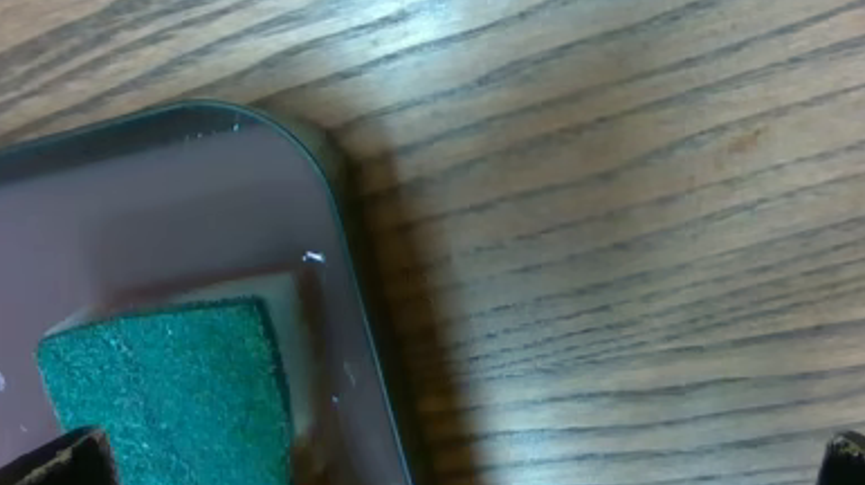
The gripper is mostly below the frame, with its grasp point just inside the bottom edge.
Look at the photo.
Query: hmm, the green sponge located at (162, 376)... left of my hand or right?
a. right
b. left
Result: b. left
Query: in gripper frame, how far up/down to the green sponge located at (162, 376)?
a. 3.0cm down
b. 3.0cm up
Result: a. 3.0cm down
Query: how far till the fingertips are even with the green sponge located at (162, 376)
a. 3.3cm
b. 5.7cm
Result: b. 5.7cm
